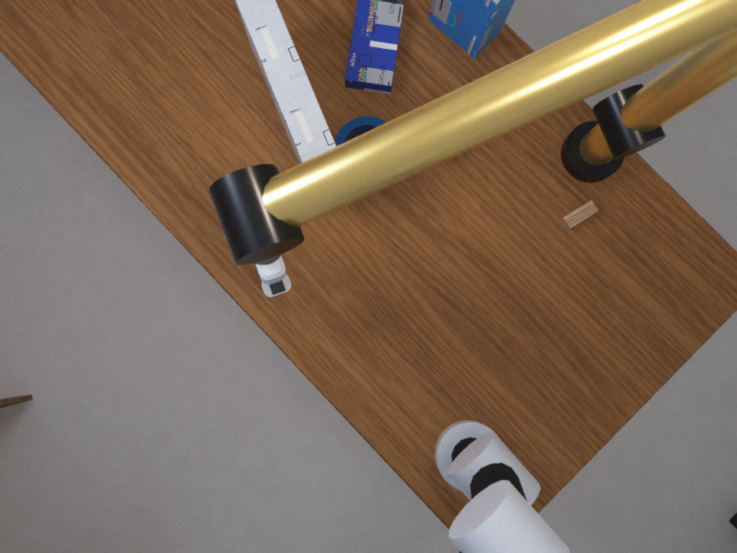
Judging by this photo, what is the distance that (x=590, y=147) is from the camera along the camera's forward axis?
0.978 m

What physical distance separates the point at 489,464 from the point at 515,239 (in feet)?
1.300

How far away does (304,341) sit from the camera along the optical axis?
1.016m

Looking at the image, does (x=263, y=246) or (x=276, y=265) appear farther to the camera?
(x=276, y=265)

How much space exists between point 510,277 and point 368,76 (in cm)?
38.7

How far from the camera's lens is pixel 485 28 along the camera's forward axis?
0.967 meters

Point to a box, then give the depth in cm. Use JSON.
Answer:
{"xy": [286, 78], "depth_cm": 86.2}

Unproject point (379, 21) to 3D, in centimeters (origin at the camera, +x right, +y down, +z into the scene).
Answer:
(1.7, -40.4, 103.9)

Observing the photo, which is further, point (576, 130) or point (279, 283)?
point (576, 130)

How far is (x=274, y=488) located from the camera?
176.2cm

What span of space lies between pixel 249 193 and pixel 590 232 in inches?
25.02

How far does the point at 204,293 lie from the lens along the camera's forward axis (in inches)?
71.38

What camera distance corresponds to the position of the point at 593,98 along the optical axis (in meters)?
1.892

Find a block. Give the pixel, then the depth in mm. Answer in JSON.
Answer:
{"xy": [579, 215], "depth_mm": 1028}

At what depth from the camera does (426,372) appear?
101.4cm

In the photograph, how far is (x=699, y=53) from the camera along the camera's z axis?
2.382 ft

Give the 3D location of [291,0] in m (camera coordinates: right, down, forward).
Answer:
(-0.126, -0.452, 1.074)

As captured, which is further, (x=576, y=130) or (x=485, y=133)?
(x=576, y=130)

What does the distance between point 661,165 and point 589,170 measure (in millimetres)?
1004
